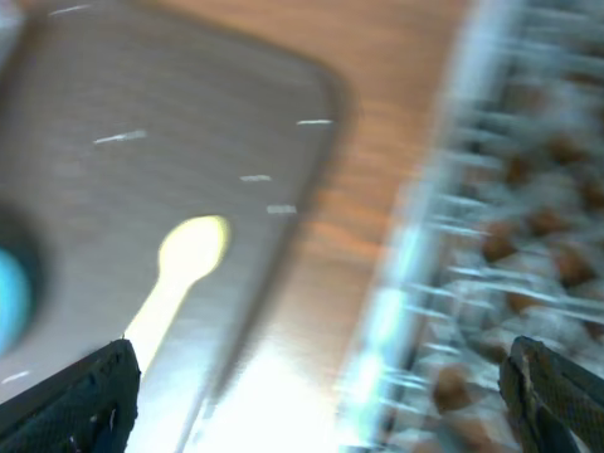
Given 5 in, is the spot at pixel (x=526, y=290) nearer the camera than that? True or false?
False.
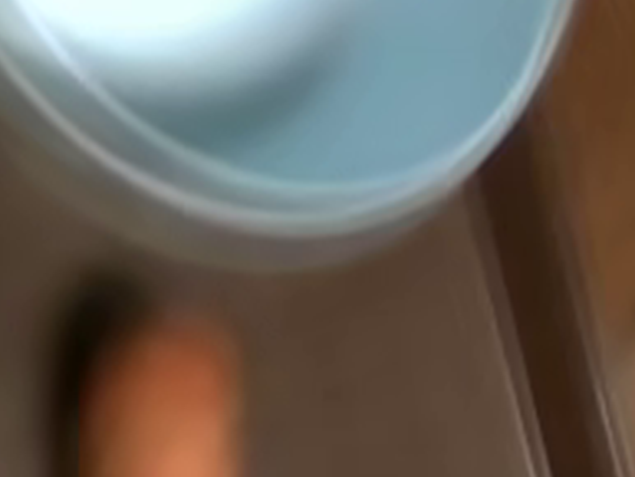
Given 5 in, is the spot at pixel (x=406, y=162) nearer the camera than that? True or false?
False.
